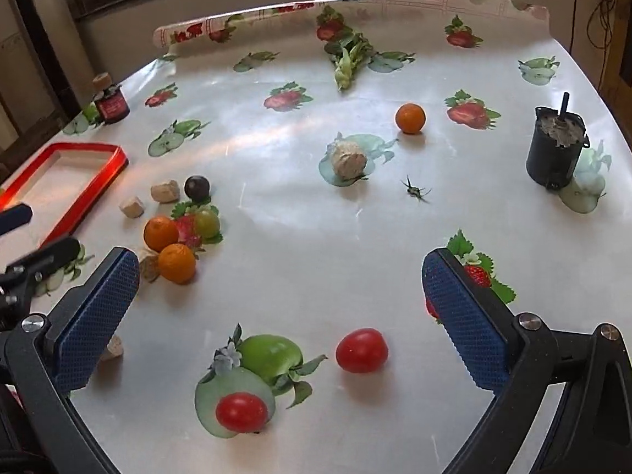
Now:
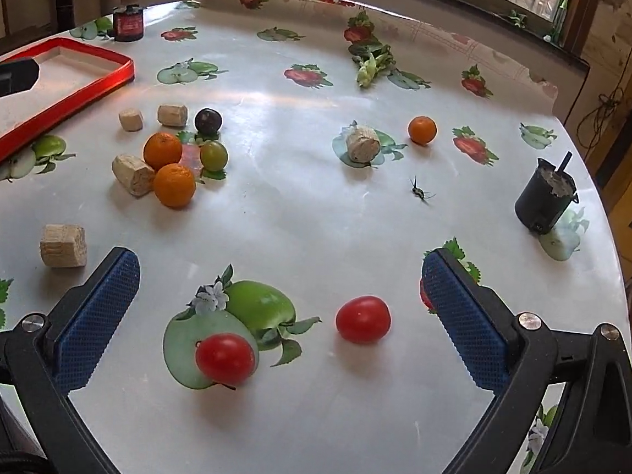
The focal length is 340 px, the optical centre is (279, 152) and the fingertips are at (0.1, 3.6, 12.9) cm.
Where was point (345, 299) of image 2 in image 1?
[340, 337]
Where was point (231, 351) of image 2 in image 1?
[242, 408]
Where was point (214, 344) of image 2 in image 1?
[228, 404]
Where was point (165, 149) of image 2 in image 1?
[159, 234]
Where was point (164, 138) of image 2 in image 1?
[156, 224]
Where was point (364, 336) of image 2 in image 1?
[365, 366]
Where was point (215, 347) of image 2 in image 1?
[229, 406]
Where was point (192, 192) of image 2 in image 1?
[193, 264]
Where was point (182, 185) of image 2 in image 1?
[180, 263]
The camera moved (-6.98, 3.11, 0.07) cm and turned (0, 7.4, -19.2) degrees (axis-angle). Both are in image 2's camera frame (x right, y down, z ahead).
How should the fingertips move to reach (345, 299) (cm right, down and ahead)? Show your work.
Same point in image 1: (340, 337)
Lens distortion: significant, but it mostly cancels in the depth
With the camera's turn undone = (340, 337) rotated by (0, -7.4, 19.2) degrees = (233, 339)
Parallax in x = 233 − 345 = -112 px
Pixels from centre = 233 − 279 = -46 px
Depth = (focal length × move right − pixels from centre × move ahead) ÷ parallax = (340 × (-6.98) − (-46) × 0.07) ÷ (-112) = (-2373.2 − (-3.22)) ÷ (-112) = -2369.98 ÷ (-112) = 21.2 cm
Right of the camera ≈ 4.4 cm
Down from the camera ≈ 10.0 cm
Offset = (right, down, depth) − fingertips = (4.4, 10.0, 21.2) − (0.1, 3.6, 12.9) = (4.3, 6.4, 8.3) cm
Between the fingers? no
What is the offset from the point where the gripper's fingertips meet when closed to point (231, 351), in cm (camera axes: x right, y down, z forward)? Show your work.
Same point in image 1: (242, 408)
Lens distortion: too large to triangulate
Depth by eye ≈ 15.5 cm
Right of the camera ≈ -2.6 cm
Down from the camera ≈ 10.5 cm
Offset = (right, down, depth) − fingertips = (-2.6, 10.5, 15.5) − (0.1, 3.6, 12.9) = (-2.7, 6.9, 2.6) cm
Between the fingers? no
